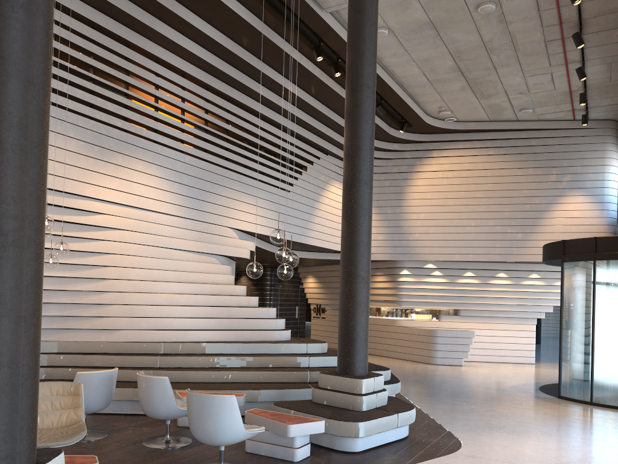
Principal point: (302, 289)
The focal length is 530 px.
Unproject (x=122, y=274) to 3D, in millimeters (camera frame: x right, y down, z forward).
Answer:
(-2603, -217, 7669)

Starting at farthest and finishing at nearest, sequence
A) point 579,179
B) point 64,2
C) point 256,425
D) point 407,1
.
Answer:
point 579,179 > point 407,1 > point 64,2 > point 256,425

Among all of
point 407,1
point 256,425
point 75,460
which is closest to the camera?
point 75,460

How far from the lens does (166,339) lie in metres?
7.86

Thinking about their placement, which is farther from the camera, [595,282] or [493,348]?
[493,348]

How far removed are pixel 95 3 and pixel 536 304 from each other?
1246cm

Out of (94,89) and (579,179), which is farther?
(579,179)

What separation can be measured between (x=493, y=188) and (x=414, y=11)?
628cm

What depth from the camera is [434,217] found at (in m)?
13.9

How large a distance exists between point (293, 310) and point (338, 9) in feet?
40.0

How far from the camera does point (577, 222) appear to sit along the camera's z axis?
42.4 feet

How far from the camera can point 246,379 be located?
761cm

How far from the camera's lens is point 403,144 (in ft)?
45.9

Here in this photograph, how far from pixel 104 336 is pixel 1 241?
5.33m

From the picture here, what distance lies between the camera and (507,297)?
14949 mm

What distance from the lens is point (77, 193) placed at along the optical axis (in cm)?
699

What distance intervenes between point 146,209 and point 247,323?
92.5 inches

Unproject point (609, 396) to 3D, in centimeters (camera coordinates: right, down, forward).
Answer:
(494, 172, 858)

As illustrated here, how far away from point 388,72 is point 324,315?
350 inches

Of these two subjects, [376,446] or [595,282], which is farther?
[595,282]

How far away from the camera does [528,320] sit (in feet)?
48.3

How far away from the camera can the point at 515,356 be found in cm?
1480

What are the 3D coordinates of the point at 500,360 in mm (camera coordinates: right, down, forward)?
(5468, 1977, 14755)
